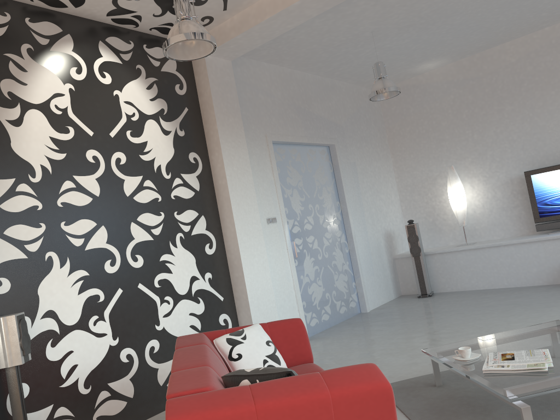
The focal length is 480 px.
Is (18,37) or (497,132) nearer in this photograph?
(18,37)

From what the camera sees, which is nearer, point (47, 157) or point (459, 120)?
point (47, 157)

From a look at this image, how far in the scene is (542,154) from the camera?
22.9ft

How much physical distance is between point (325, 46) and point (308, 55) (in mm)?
277

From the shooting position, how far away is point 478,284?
7.10m

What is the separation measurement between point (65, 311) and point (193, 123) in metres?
2.27

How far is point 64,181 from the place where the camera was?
387cm

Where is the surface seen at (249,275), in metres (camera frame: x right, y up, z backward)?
(-0.32, -0.68, -4.98)

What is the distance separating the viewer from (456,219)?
25.7 feet

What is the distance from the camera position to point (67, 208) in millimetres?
3846

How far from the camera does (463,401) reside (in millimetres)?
3196

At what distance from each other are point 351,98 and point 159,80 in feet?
12.5

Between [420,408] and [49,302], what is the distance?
2.75 metres

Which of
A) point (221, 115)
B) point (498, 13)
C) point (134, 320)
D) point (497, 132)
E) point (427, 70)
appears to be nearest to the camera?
point (134, 320)

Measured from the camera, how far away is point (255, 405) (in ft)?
6.23

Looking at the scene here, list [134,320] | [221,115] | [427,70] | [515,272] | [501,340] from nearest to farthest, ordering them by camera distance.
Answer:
[501,340]
[134,320]
[221,115]
[515,272]
[427,70]

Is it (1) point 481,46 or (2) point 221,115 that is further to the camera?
(1) point 481,46

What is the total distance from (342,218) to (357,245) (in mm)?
443

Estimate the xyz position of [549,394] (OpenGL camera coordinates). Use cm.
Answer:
(170, -116, -306)

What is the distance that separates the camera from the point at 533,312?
5.21 metres

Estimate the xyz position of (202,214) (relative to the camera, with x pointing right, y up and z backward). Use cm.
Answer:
(-78, -4, -491)

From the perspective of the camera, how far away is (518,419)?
110 inches

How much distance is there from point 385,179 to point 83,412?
5896mm
